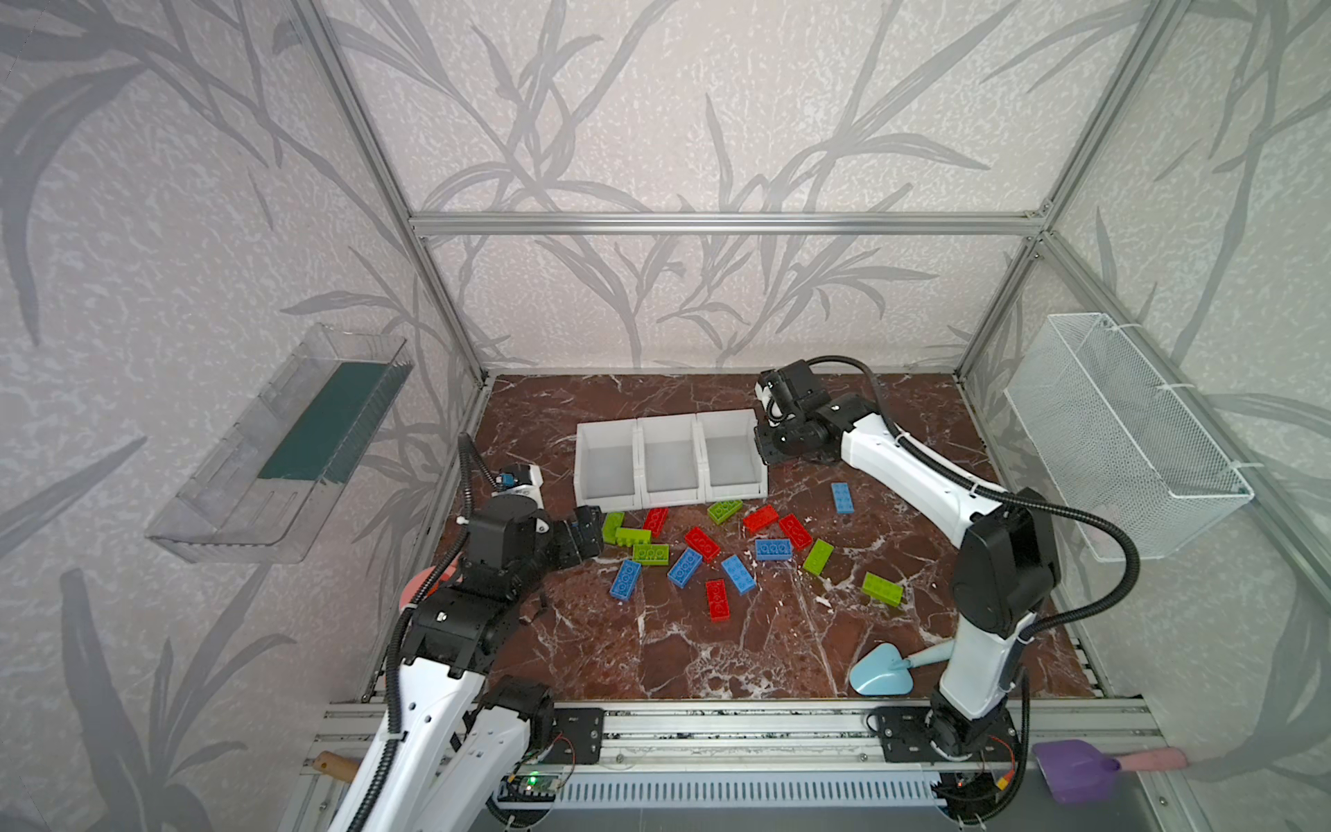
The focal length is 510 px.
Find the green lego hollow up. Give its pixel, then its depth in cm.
(643, 555), 91.9 cm
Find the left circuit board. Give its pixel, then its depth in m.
(509, 785), 0.711 m
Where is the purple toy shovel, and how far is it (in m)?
(1074, 772), 0.714 m
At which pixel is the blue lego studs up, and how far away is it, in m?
(740, 577), 0.893 m
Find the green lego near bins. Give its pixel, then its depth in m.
(723, 511), 0.973 m
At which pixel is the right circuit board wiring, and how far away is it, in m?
(970, 796), 0.733 m
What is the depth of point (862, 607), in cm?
87.7
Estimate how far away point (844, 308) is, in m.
1.145
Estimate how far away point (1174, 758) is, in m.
0.717
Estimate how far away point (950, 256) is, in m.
1.046
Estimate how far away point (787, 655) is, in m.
0.826
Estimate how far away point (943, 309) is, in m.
1.146
